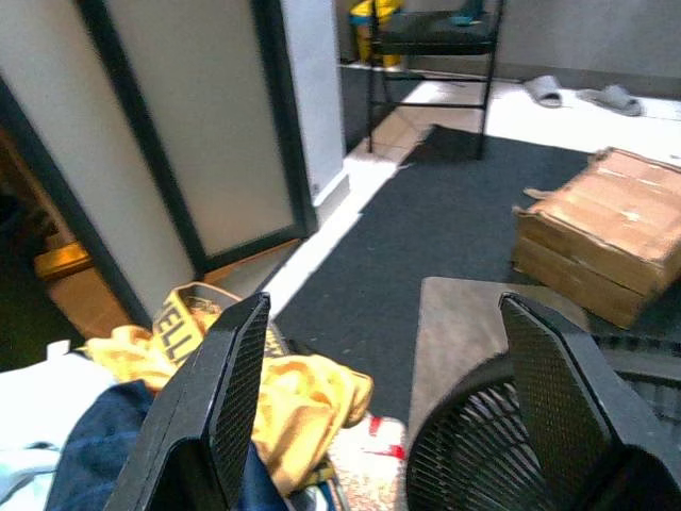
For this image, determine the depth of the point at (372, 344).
0.944 m
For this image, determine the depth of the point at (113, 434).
0.218 m
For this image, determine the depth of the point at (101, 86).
0.768 m
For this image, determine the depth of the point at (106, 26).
0.746 m
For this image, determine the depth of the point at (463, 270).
1.076 m
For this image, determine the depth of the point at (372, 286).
1.067 m
